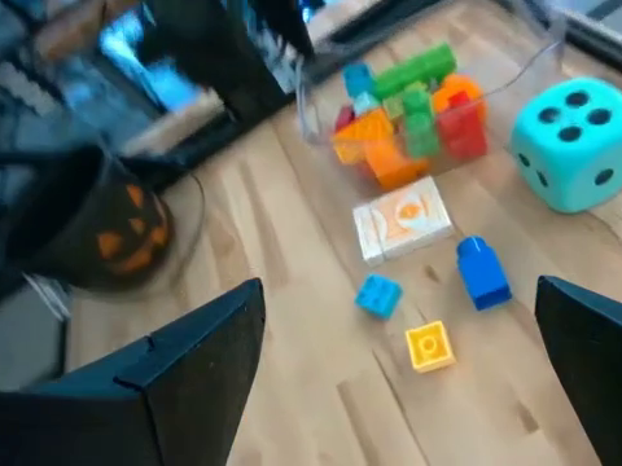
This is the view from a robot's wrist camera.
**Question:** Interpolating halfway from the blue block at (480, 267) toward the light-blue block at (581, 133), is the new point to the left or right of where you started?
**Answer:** right

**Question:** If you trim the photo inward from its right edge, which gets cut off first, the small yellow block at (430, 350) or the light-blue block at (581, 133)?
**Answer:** the light-blue block

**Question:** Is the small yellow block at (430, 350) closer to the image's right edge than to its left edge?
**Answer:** yes

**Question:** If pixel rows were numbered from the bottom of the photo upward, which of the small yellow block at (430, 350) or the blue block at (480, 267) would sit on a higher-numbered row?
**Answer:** the blue block

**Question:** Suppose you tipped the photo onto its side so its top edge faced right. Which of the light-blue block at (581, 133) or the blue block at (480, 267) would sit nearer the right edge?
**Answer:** the light-blue block

